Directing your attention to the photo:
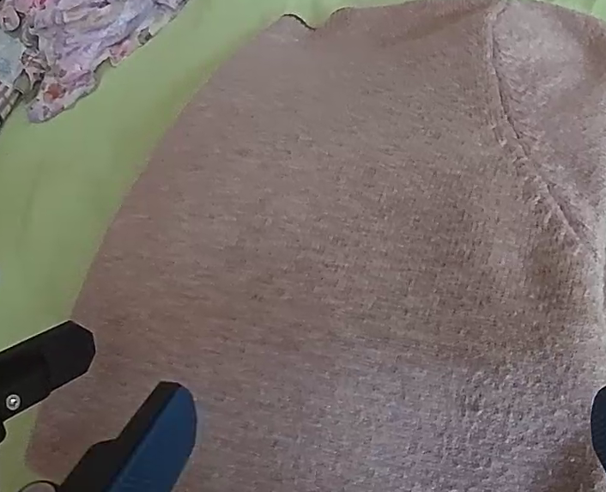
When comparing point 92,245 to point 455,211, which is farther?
point 92,245

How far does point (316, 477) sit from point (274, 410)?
1.05 inches

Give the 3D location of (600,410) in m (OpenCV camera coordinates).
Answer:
(0.062, 0.036, 0.096)

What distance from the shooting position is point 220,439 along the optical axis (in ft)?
0.573

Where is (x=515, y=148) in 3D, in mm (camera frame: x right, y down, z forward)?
(78, -36, 181)

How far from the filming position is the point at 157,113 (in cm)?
42.6

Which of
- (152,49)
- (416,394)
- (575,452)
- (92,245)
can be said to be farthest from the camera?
(152,49)

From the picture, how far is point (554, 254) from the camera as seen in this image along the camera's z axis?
15.2 cm

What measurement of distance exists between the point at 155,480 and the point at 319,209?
124 mm

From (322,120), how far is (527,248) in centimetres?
10.9

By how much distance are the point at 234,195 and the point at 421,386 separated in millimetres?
108

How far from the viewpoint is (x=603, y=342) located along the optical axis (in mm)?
133

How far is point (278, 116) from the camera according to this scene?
239mm

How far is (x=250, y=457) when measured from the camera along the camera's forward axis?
0.168 meters

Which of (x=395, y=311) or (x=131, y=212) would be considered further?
(x=131, y=212)

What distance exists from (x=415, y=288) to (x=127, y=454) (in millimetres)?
107

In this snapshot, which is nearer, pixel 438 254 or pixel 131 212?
pixel 438 254

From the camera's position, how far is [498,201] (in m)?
0.170

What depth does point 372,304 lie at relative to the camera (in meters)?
0.168

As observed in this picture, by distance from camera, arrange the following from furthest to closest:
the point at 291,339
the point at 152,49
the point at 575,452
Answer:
the point at 152,49 → the point at 291,339 → the point at 575,452

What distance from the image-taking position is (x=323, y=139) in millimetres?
216

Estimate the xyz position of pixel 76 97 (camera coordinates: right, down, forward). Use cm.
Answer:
(-25.1, -15.7, 52.3)
